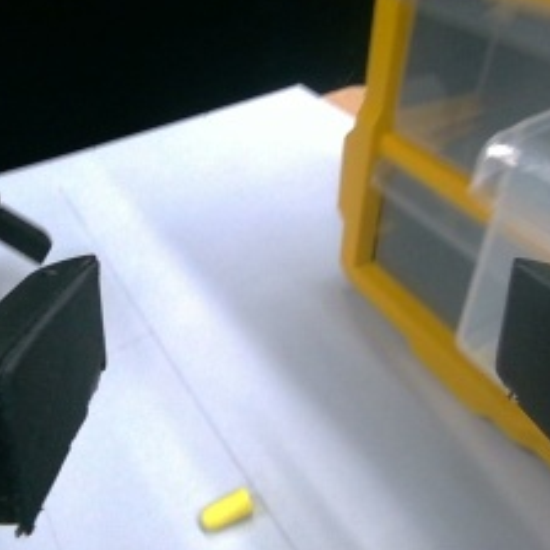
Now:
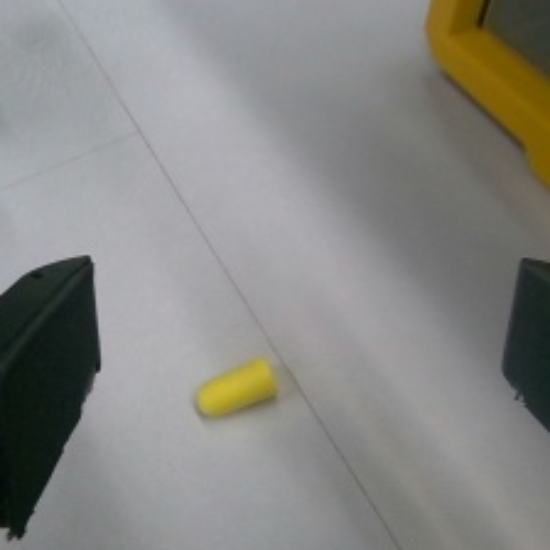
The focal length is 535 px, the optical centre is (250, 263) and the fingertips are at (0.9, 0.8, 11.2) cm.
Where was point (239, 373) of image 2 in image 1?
[227, 498]
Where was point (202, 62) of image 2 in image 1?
[193, 281]
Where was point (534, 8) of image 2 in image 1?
[407, 248]
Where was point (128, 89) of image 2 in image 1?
[143, 302]
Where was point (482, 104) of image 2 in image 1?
[379, 310]
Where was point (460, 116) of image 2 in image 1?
[367, 317]
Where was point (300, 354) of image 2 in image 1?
[268, 485]
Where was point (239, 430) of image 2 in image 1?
[229, 539]
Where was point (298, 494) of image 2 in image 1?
out of view
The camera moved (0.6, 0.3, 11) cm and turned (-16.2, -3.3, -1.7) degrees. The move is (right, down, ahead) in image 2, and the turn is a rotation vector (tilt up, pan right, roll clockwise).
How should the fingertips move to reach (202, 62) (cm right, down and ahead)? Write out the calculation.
Match in image 1: (193, 281)
Lens distortion: small
With the camera's turn undone = (193, 281) rotated by (16.2, 3.3, 1.7) degrees = (225, 126)
Disparity in y = 126 - 62 = 64 px
Pixels from centre = 126 - 263 = -137 px
Depth = (focal length * move down - pixels from centre * move ahead) / disparity = (535 * 0.3 - (-137) * 11) / 64 = (160.5 - (-1507)) / 64 = 1667.5 / 64 = 26.1 cm
Right of the camera = (x - centre x) * depth / focal length = (202 - 250) * 26.1 / 535 = -2.3 cm
Down from the camera = (y - centre y) * depth / focal length = (62 - 263) * 26.1 / 535 = -9.8 cm
From the fingertips = (right, down, depth) - fingertips = (-2.3, -9.8, 26.1) - (0.9, 0.8, 11.2) = (-3.2, -10.6, 14.9) cm
Between the fingers? no
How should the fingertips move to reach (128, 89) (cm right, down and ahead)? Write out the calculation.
Match in image 1: (143, 302)
Lens distortion: small
With the camera's turn undone = (143, 302) rotated by (16.2, 3.3, 1.7) degrees = (174, 147)
Disparity in y = 147 - 89 = 58 px
Pixels from centre = 147 - 263 = -116 px
Depth = (focal length * move down - pixels from centre * move ahead) / disparity = (535 * 0.3 - (-116) * 11) / 58 = (160.5 - (-1276)) / 58 = 1436.5 / 58 = 24.8 cm
Right of the camera = (x - centre x) * depth / focal length = (128 - 250) * 24.8 / 535 = -5.7 cm
Down from the camera = (y - centre y) * depth / focal length = (89 - 263) * 24.8 / 535 = -8.1 cm
From the fingertips = (right, down, depth) - fingertips = (-5.7, -8.1, 24.8) - (0.9, 0.8, 11.2) = (-6.6, -8.9, 13.6) cm
Between the fingers? no
